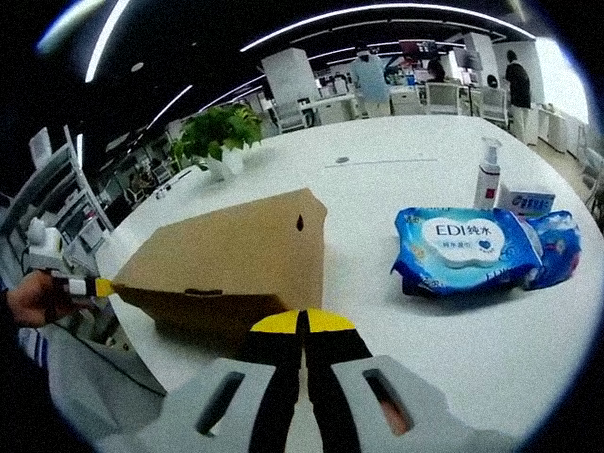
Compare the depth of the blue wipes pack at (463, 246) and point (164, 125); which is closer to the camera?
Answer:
Pretty sure it's the blue wipes pack at (463, 246).
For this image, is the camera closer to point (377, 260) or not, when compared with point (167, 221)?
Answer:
Yes
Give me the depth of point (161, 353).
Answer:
Maybe 19.0 cm.
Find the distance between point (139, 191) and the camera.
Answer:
I'd estimate 421.2 cm.
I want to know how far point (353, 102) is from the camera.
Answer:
Depth: 274.4 cm.
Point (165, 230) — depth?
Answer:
26.8 cm from the camera.
